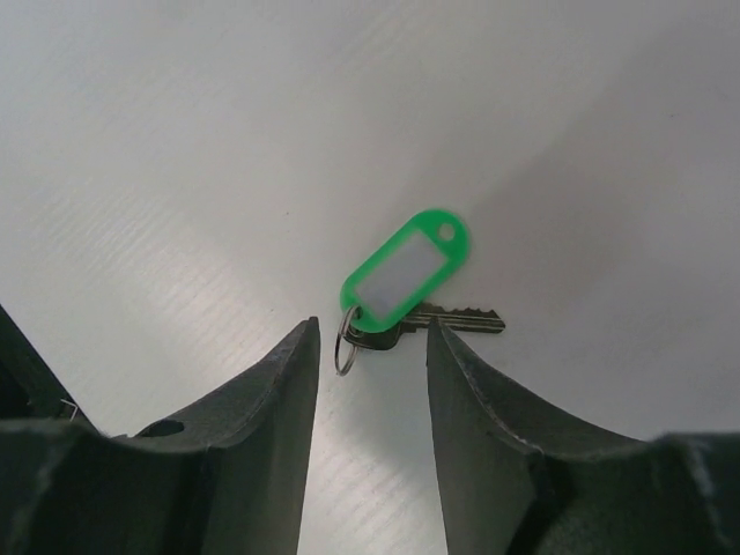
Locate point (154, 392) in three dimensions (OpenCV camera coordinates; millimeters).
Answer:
(-78, 42, 182)

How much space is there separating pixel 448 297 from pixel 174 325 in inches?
3.88

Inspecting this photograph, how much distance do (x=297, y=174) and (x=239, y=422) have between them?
11.3cm

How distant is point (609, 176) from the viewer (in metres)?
0.156

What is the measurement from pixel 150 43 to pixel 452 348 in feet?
0.526

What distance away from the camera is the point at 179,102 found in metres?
0.183

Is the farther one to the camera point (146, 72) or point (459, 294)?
point (146, 72)

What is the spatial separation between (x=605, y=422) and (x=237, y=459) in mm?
132

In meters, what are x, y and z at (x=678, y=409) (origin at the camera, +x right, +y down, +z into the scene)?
(0.095, 0.041, 0.151)

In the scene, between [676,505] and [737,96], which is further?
[737,96]

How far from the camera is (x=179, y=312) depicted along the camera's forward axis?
18.1 cm

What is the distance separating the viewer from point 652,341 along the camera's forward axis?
15.3 cm

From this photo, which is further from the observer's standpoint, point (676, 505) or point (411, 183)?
point (411, 183)

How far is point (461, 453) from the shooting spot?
89 mm

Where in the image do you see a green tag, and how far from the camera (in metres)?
[405, 276], 0.166 metres

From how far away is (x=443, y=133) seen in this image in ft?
0.544

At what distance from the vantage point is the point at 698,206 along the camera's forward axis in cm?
15.1

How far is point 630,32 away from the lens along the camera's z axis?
0.156m
